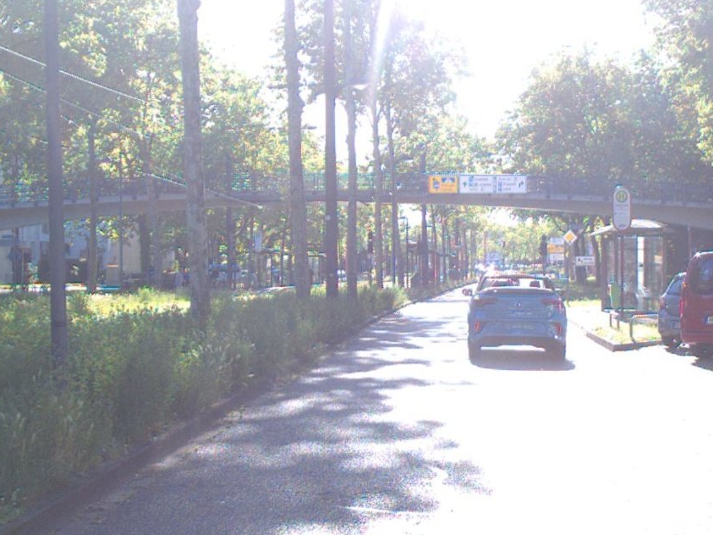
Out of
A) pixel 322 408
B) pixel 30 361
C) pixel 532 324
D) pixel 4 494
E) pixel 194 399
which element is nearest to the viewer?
pixel 4 494

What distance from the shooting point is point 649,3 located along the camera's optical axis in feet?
133

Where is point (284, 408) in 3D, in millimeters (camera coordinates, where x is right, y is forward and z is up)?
(-791, 15285, -1488)

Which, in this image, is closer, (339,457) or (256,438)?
(339,457)

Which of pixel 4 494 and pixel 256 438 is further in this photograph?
pixel 256 438

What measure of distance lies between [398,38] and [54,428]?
47104 millimetres

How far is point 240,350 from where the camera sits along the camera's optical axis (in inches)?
628

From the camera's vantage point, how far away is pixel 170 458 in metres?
11.2

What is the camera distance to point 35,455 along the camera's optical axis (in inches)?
341

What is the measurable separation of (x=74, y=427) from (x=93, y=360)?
2902mm

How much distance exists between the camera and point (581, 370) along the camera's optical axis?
2147 centimetres

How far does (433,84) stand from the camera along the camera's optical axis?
59061 millimetres

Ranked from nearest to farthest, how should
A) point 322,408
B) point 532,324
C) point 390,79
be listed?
point 322,408
point 532,324
point 390,79

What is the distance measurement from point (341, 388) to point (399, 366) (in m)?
4.50

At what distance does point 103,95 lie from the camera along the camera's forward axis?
53.2 m

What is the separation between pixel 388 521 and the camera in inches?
338

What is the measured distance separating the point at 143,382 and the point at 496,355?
1438cm

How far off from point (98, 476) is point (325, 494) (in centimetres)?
153

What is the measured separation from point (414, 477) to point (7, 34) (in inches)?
1319

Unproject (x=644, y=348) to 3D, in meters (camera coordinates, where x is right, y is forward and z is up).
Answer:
(5.68, 26.66, -1.53)

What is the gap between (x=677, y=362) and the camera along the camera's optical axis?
22.8 metres

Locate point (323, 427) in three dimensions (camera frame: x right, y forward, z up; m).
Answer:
(-0.32, 13.47, -1.50)

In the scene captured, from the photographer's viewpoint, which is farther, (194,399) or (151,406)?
(194,399)
